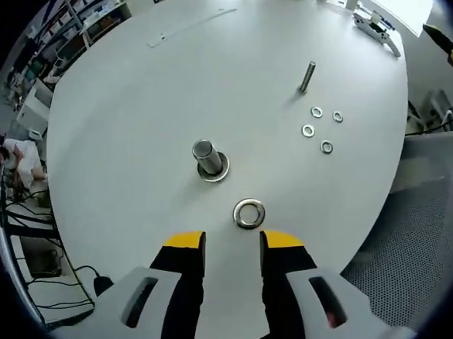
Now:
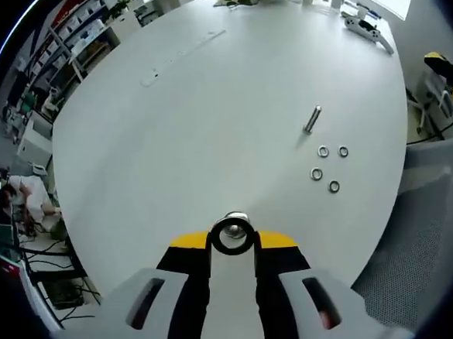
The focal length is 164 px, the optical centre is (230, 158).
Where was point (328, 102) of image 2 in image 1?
[326, 74]
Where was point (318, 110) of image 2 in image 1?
[312, 66]
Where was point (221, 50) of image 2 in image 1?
[228, 23]
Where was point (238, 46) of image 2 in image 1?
[246, 21]
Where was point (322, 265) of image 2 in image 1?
[309, 235]
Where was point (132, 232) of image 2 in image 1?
[106, 174]
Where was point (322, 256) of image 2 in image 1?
[310, 224]
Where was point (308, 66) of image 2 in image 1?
[310, 45]
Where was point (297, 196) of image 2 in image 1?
[285, 148]
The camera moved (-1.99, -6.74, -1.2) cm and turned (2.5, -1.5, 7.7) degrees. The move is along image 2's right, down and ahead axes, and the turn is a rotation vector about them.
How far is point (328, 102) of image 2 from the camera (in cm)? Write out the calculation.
In image 1: (326, 74)
Lens distortion: too large to triangulate
Depth: about 26.2 cm
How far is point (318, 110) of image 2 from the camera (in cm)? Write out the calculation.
In image 1: (312, 66)
Lens distortion: too large to triangulate
Depth: about 19.3 cm
